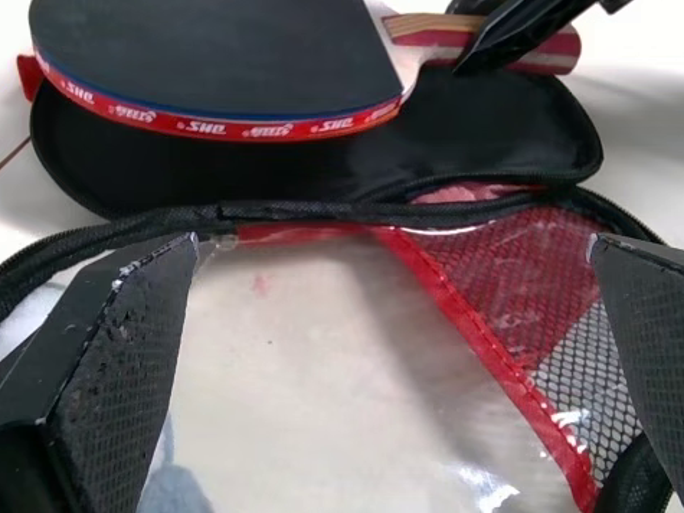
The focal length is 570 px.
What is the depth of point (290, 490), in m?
0.173
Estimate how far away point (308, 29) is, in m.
0.235
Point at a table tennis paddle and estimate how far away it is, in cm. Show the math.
Position in the image: (218, 45)
Edge pixels: (30, 28), (421, 63)
Apparent size = sqrt((421 - 30)^2 + (63 - 28)^2) = 393 px
True size ≈ 14.8 cm
Depth = focal length * true size / apparent size = 570 * 14.8 / 393 = 21.5 cm
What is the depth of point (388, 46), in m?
0.239
